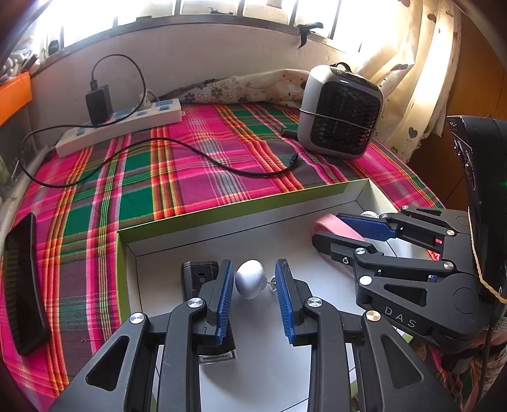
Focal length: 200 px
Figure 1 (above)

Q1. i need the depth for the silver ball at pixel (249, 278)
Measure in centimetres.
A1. roughly 10.3 cm

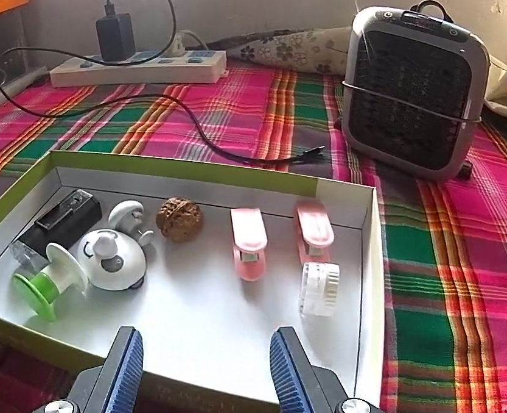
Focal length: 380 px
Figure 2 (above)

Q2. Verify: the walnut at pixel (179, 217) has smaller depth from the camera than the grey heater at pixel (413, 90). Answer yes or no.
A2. yes

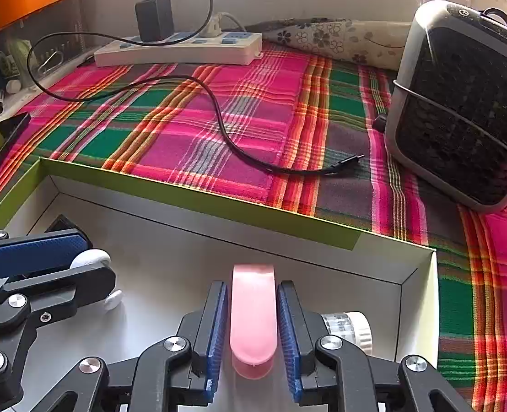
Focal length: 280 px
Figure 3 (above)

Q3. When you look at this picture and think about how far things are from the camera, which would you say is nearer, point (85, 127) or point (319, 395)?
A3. point (319, 395)

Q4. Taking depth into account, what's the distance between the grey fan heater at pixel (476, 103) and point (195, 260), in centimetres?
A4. roughly 19.2 cm

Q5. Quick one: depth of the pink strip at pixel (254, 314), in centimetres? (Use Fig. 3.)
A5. roughly 10.3 cm

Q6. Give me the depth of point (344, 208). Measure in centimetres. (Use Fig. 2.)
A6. roughly 24.2 cm

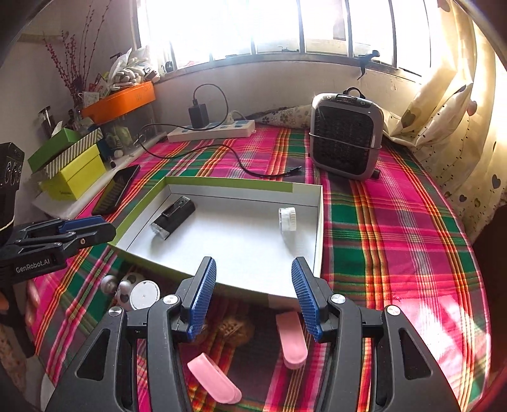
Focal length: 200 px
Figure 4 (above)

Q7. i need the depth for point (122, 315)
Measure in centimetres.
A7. roughly 6.0 cm

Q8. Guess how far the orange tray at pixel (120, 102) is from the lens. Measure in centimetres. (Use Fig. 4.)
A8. roughly 41.0 cm

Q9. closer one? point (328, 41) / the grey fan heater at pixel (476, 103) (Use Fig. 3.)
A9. the grey fan heater at pixel (476, 103)

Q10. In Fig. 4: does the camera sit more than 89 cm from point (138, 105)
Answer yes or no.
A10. no

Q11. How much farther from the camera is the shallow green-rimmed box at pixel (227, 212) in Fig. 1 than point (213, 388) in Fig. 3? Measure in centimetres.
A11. 7.2 cm

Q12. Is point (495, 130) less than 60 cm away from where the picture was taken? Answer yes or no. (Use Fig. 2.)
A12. yes

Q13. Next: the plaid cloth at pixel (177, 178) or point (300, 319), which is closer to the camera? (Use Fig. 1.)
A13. point (300, 319)

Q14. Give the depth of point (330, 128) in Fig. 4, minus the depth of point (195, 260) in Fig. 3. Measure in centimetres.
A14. 11.9 cm

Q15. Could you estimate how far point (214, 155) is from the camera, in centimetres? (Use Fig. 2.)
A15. roughly 31.9 cm

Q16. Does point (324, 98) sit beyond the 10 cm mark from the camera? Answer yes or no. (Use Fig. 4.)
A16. yes

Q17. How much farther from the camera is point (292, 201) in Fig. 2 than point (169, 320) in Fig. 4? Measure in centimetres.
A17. 18.1 cm

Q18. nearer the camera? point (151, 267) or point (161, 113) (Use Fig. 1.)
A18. point (151, 267)

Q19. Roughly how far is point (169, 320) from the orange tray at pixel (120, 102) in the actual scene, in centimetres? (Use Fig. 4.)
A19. roughly 61.8 cm

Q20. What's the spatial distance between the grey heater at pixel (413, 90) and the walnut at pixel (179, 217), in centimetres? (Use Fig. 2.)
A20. roughly 20.4 cm

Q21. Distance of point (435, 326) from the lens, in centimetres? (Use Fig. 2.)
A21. roughly 19.1 cm

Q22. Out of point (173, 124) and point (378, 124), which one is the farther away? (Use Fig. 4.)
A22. point (173, 124)

